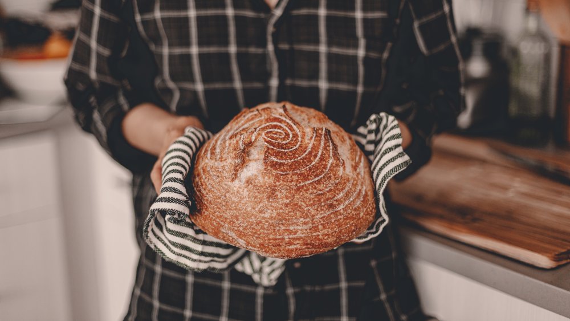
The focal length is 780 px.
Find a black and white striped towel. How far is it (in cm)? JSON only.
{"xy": [223, 254], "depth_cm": 103.7}
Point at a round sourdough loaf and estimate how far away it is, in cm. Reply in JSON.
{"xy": [283, 183], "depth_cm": 94.3}
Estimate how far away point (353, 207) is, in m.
0.965
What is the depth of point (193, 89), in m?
1.165
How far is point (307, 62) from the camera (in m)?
1.153
